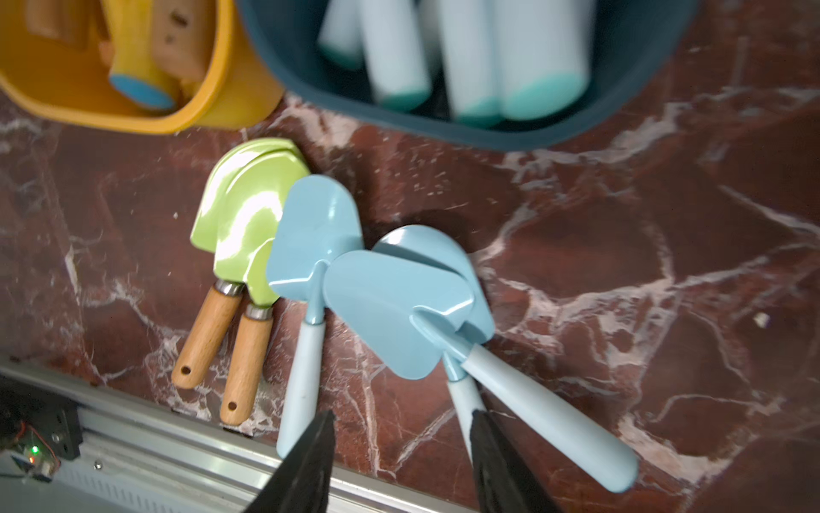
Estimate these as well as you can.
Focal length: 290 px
If the image were rotated a full 360 degrees, which side would the light wooden handle at 220,305 be on, right or left?
A) right
B) left
B) left
Which direction, left or right, would you tug the light wooden handle at 220,305 to get it nearer the middle of the image?
A) left
B) right
B) right
